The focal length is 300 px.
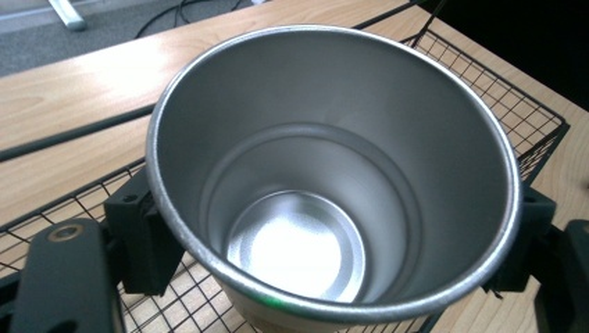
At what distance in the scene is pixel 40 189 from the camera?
220 mm

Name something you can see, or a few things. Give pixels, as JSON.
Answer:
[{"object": "black wire basket", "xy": [535, 135]}, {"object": "steel cup", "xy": [334, 188]}]

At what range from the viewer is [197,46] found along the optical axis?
336 mm

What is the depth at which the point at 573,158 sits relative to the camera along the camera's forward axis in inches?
13.14

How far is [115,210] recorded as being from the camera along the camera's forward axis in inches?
2.66

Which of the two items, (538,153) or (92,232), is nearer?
(92,232)

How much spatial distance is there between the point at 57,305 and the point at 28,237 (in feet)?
0.669

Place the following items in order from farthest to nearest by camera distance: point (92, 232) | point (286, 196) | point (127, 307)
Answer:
point (127, 307) → point (286, 196) → point (92, 232)

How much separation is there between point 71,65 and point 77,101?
0.052m

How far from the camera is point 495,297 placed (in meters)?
0.228

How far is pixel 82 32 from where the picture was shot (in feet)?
4.589

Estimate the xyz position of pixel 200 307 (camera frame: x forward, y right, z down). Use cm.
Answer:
(18.9, -5.9, 8.9)

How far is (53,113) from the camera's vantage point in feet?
0.849

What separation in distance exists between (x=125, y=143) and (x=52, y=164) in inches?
2.11

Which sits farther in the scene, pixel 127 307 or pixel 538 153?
pixel 538 153

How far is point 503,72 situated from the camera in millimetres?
408

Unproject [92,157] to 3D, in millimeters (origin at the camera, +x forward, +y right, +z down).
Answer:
(240, -162, -7)

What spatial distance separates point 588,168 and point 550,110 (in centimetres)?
15.6
